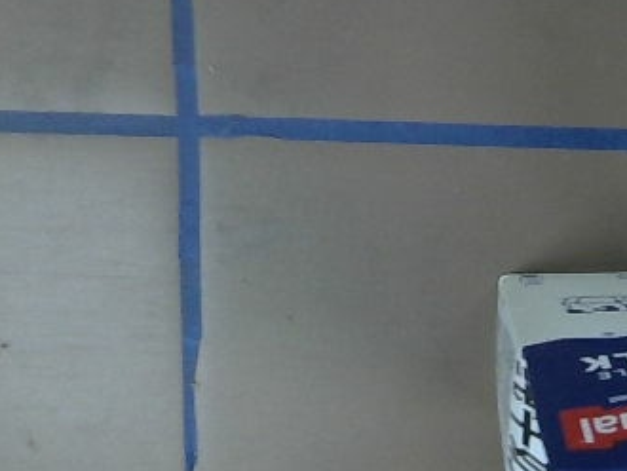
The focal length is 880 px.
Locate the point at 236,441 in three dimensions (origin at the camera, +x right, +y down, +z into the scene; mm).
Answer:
(-38, 102, 443)

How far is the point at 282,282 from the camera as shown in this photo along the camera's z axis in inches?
16.64

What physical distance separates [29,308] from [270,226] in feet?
0.410

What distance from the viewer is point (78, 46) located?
41.4cm

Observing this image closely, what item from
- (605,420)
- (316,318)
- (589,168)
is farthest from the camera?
(316,318)

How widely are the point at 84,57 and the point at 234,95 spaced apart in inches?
2.70

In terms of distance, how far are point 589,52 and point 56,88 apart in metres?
0.239

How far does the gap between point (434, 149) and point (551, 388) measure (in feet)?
0.516

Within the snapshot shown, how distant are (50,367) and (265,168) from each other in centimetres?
14.7

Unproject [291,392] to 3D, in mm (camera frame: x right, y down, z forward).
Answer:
(-11, 77, 433)

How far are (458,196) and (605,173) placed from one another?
0.220 ft

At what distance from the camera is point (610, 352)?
0.926ft

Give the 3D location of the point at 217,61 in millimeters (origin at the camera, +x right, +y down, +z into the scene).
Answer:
(-42, -77, 406)

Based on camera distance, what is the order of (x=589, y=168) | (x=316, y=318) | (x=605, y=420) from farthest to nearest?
(x=316, y=318) > (x=589, y=168) > (x=605, y=420)

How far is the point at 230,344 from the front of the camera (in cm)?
43.3

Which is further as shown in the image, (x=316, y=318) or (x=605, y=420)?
(x=316, y=318)

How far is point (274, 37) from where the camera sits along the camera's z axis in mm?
400

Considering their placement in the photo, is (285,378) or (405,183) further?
(285,378)

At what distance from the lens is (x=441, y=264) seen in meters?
0.409

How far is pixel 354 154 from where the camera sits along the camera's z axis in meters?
0.405

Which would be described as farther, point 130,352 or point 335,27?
point 130,352

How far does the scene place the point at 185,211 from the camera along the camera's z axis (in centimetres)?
42.3

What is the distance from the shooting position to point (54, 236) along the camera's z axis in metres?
0.435
